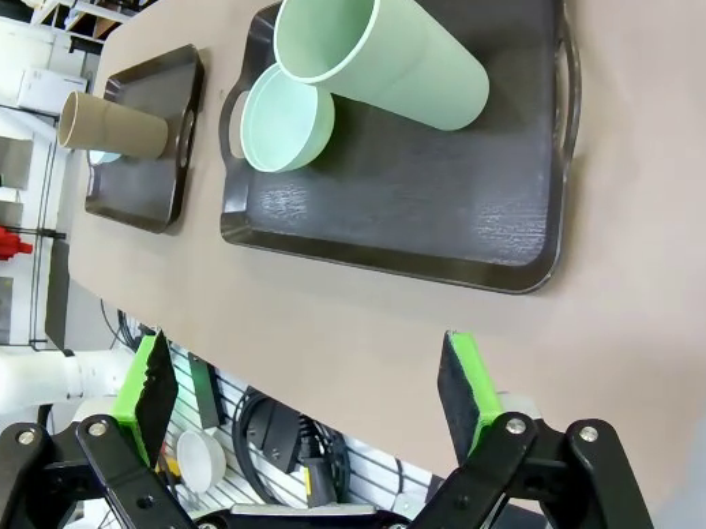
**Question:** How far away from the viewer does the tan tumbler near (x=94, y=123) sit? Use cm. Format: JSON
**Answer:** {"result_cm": 65.8}

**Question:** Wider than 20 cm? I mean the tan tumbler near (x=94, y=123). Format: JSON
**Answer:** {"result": false}

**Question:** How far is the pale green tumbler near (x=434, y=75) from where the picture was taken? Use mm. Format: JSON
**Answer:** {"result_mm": 306}

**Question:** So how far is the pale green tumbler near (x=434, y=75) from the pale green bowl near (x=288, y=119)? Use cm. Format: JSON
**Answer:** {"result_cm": 19.5}

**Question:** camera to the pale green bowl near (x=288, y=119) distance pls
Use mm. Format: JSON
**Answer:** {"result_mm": 475}

